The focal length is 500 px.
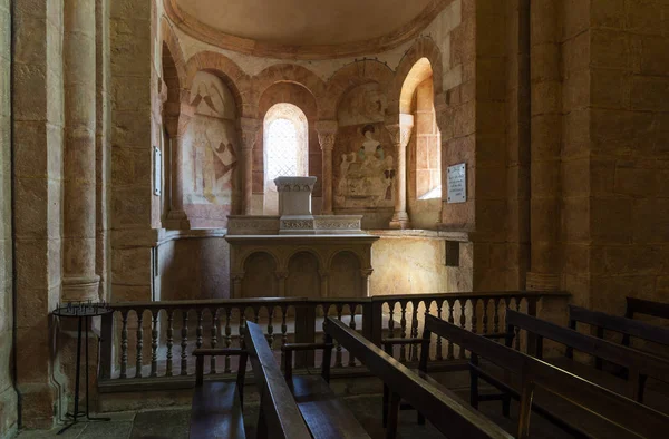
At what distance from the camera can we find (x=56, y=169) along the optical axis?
14.1 ft

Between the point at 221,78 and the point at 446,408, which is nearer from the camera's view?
the point at 446,408

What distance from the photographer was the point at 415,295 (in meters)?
4.90

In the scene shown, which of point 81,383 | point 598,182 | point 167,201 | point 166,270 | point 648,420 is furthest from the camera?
point 167,201

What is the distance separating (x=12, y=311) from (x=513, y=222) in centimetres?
523

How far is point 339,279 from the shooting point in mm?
7570

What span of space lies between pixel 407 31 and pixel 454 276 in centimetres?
489

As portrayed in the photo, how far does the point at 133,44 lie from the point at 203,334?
12.9 feet

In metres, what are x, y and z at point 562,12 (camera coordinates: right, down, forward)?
(2.51, -2.28, 5.52)

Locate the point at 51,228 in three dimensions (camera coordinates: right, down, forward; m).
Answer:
(-2.37, 0.08, 4.21)

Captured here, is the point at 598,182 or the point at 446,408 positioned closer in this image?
the point at 446,408

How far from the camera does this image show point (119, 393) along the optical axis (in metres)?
4.33

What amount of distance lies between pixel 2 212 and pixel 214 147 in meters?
6.41

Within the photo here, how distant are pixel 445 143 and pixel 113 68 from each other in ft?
14.9

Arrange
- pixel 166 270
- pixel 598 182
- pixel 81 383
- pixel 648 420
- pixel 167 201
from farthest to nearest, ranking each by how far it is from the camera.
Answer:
pixel 167 201 → pixel 166 270 → pixel 598 182 → pixel 81 383 → pixel 648 420

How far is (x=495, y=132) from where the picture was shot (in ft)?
20.8

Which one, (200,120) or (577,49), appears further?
(200,120)

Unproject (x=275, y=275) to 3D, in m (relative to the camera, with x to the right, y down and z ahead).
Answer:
(-0.85, 0.81, 7.24)

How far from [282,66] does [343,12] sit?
168cm

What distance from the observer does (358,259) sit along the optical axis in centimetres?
750

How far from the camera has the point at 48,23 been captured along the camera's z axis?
412cm

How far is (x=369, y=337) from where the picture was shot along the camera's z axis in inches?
185

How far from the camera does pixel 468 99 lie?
21.6 feet
